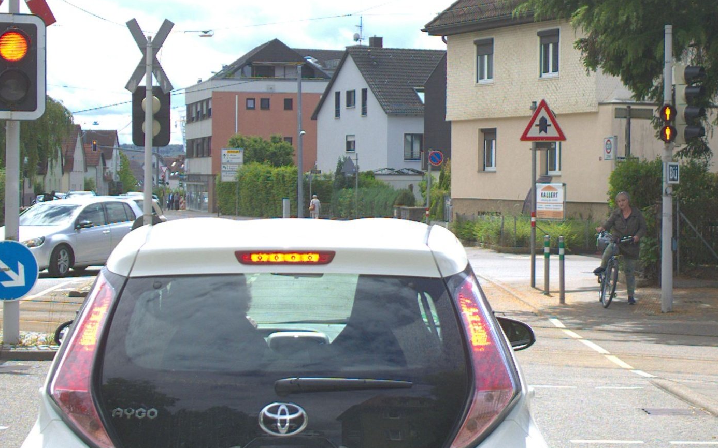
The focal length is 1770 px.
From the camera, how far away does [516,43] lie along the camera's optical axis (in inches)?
2170

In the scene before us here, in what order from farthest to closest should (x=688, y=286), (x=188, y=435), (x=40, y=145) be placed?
(x=40, y=145) → (x=688, y=286) → (x=188, y=435)

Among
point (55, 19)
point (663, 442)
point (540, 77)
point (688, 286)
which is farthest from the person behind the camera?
point (540, 77)

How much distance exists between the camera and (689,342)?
71.2 ft

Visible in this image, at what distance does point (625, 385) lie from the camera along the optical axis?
16.4 m

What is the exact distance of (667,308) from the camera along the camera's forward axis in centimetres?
2572

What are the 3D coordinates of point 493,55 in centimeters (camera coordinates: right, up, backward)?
(429, 538, -5674)

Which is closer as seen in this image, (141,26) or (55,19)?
(55,19)

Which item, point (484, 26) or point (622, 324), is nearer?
point (622, 324)

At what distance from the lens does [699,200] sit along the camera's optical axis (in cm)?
2852

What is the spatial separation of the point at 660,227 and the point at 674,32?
289 centimetres

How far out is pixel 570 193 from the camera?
50.2m

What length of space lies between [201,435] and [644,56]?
71.3 ft

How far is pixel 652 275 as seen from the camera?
29.8 metres

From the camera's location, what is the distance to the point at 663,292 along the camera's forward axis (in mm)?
28119

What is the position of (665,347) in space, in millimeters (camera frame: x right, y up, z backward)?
(3608, -1453, -20882)

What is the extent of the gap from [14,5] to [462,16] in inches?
1640

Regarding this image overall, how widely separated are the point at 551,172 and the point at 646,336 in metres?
31.2

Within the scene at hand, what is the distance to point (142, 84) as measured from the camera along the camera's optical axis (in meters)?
29.7

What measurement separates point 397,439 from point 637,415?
29.8 ft

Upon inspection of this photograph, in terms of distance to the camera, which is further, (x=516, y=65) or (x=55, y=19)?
(x=516, y=65)

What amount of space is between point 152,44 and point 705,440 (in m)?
18.9

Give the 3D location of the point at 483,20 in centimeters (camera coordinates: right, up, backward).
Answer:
(394, 638, -5612)
